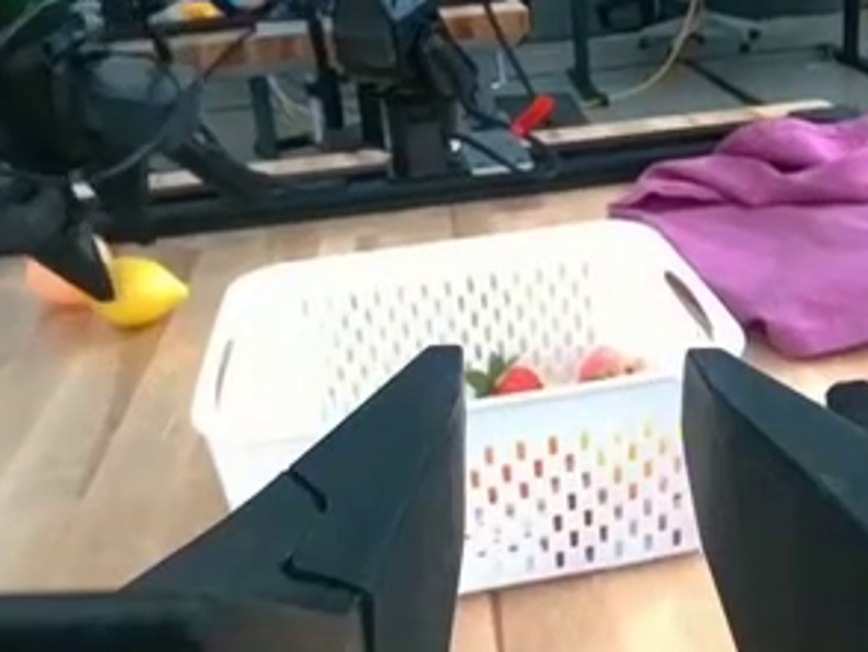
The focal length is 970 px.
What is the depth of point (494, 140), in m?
0.805
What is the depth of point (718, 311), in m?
0.365
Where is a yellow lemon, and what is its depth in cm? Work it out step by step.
Location: (152, 290)
Edge pixels: (117, 326), (158, 265)
Apparent size = √((158 - 117)² + (326 - 265)²) = 73 px
True size ≈ 4.4 cm
Depth = focal length × true size / apparent size = 970 × 4.4 / 73 = 58.5 cm
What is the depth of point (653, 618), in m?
0.336
